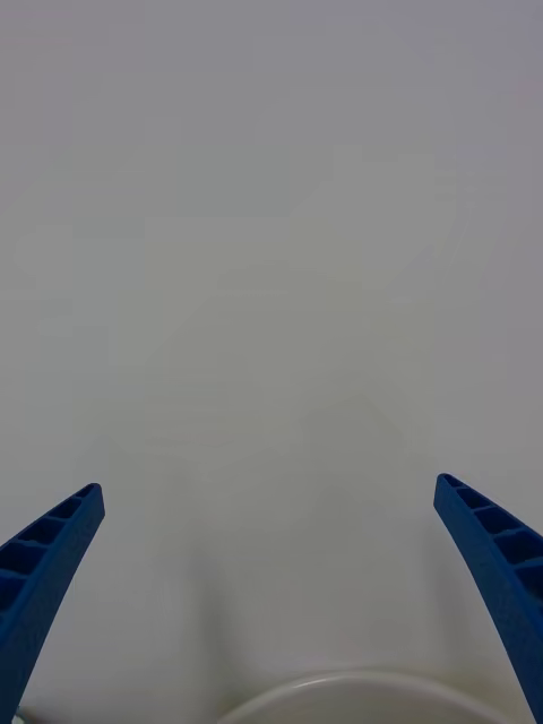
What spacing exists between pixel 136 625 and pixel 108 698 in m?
0.051

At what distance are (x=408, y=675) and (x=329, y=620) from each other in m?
0.048

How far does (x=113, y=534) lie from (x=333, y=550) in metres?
0.108

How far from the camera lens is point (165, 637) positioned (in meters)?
0.217

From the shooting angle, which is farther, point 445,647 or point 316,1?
point 316,1

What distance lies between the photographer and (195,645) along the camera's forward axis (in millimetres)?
217

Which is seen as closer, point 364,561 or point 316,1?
point 364,561

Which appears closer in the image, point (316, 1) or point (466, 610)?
point (466, 610)

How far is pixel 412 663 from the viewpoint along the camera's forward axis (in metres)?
0.209

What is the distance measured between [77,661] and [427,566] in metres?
0.182

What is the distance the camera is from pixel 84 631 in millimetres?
221

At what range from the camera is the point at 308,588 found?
20.7 cm

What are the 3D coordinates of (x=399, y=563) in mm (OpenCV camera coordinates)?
(60, 93, 204)

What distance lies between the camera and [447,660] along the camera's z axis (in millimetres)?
207

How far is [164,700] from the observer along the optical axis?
0.744 feet

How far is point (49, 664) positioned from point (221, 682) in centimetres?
9.0

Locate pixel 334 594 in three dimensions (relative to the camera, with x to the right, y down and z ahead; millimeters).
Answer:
(30, 108, 206)

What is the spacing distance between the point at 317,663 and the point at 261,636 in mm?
30

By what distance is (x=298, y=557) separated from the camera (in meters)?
0.208

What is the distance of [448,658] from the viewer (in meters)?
0.206

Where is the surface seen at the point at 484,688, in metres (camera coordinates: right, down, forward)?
(0.101, 0.153, 0.207)
